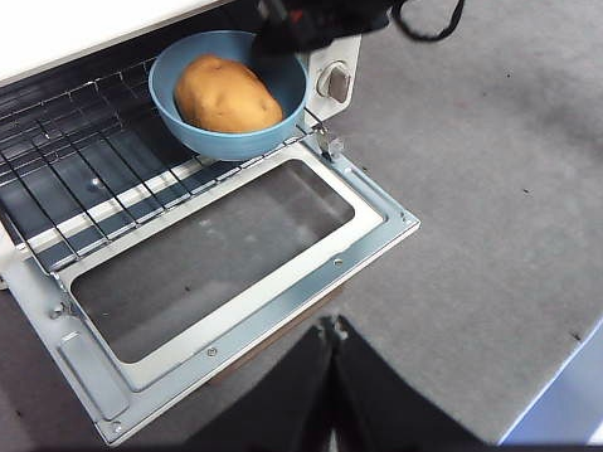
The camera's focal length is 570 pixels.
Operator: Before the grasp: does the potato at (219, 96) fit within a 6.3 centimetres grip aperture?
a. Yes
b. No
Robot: b.
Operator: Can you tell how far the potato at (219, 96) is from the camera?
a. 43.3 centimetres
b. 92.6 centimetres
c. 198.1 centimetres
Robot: a.
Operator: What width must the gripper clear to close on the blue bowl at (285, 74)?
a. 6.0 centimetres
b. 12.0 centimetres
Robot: b.
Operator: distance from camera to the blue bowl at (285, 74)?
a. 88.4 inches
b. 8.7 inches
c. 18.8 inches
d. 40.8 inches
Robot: c.
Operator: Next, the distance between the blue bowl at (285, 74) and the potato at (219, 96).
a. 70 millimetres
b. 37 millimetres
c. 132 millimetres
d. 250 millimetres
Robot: a.
